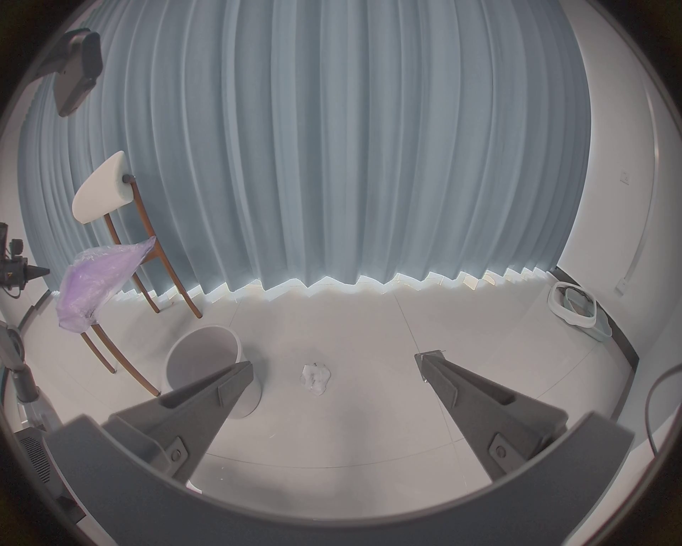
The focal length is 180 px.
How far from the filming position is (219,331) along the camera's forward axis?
18.08 inches

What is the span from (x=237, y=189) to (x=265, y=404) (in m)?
0.836

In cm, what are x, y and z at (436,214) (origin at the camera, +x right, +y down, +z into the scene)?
(45.0, -27.1, 77.8)

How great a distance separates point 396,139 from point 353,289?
70.8 cm

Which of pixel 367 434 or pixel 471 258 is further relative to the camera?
pixel 471 258

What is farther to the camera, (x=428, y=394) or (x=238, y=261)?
(x=238, y=261)

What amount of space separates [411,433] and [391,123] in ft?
3.355

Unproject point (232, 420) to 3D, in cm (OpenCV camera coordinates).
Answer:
(-33.5, 45.8, 42.1)

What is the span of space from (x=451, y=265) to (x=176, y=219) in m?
1.400

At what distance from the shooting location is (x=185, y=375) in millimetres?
384

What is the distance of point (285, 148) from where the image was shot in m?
0.618

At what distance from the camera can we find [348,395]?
513 millimetres

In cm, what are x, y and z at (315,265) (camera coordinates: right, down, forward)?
(-12.1, -3.8, 90.2)

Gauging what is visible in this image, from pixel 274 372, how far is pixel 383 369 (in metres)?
0.385

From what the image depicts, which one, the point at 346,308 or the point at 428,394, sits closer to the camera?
the point at 428,394

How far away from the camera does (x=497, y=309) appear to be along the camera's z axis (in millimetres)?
762

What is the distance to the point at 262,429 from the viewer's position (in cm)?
41.3

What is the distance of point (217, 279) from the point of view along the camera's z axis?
0.912 meters

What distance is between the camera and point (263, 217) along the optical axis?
0.739m

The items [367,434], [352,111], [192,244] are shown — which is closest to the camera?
[367,434]

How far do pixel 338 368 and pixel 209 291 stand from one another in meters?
0.812

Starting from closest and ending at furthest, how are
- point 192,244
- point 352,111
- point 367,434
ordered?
point 367,434 < point 352,111 < point 192,244

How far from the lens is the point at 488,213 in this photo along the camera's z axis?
2.447ft
